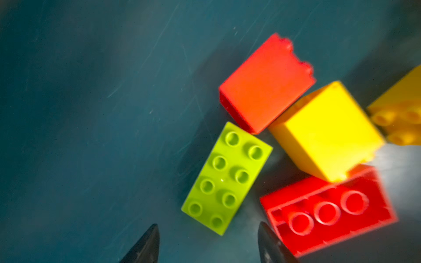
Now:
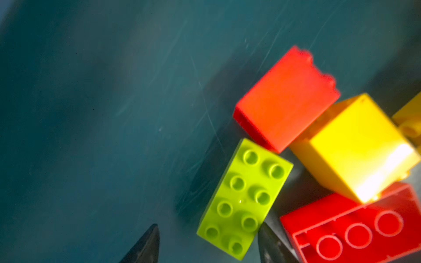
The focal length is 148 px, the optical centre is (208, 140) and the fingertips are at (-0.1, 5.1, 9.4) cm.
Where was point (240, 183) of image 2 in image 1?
[222, 163]
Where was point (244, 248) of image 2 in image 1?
[225, 223]
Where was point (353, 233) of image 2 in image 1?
[322, 210]
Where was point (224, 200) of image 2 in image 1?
[207, 179]
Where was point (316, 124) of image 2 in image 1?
[294, 109]
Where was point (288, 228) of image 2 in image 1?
[264, 205]
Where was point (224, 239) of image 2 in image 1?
[206, 214]
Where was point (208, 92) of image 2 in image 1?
[197, 77]
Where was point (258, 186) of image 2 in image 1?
[239, 166]
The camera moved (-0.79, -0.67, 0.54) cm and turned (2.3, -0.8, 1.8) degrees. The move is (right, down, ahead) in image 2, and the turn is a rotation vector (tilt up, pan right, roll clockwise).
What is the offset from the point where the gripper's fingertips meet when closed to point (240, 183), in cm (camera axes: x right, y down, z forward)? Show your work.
Same point in image 1: (222, 163)
Lens distortion: small
With the camera's turn undone = (222, 163) rotated by (-2.3, 0.8, -1.8) degrees = (225, 169)
Shift in x = 225 − 240 = -15 px
Pixels from centre = 225 − 208 = 17 px
Depth = (focal length × move right − pixels from centre × move ahead) / shift = (148 × (-0.79) − 17 × 0.54) / (-15) = (-116.92 − 9.18) / (-15) = -126.1 / (-15) = 8.4 cm
Right of the camera = (x − centre x) × depth / focal length = (240 − 208) × 8.4 / 148 = 1.8 cm
Down from the camera = (y − centre y) × depth / focal length = (183 − 140) × 8.4 / 148 = 2.4 cm
Offset = (right, down, depth) − fingertips = (1.8, 2.4, 8.4) − (-0.1, 5.1, 9.4) = (1.9, -2.7, -1.0) cm
If I closed now, would that point be between the fingertips? no
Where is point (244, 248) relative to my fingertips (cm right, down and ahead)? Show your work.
Same point in image 1: (225, 223)
Lens distortion: small
With the camera's turn undone = (225, 223) rotated by (-2.3, 0.8, -1.8) degrees = (230, 231)
Shift in y = 231 − 248 = -17 px
Pixels from centre = 231 − 140 = 91 px
Depth = (focal length × move down − pixels from centre × move ahead) / shift = (148 × (-0.67) − 91 × 0.54) / (-17) = (-99.16 − 49.14) / (-17) = -148.3 / (-17) = 8.7 cm
Right of the camera ≈ 2.2 cm
Down from the camera ≈ 5.9 cm
Offset = (right, down, depth) − fingertips = (2.2, 5.9, 8.7) − (-0.1, 5.1, 9.4) = (2.3, 0.8, -0.7) cm
If I closed now, would that point be between the fingertips? maybe
